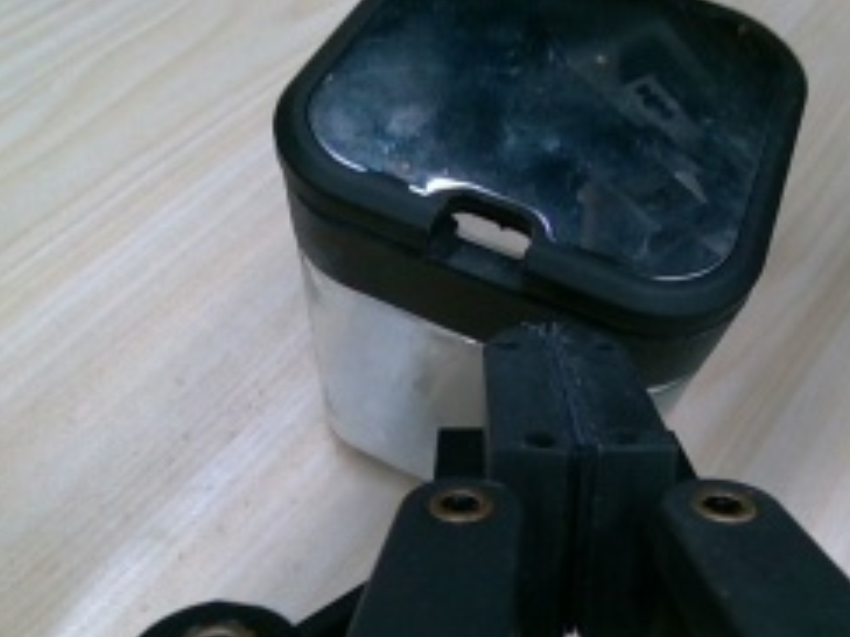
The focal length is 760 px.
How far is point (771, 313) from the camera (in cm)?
21.6
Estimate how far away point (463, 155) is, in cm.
10.6
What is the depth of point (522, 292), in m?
0.103
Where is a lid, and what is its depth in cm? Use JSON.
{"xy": [564, 103], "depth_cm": 11.4}
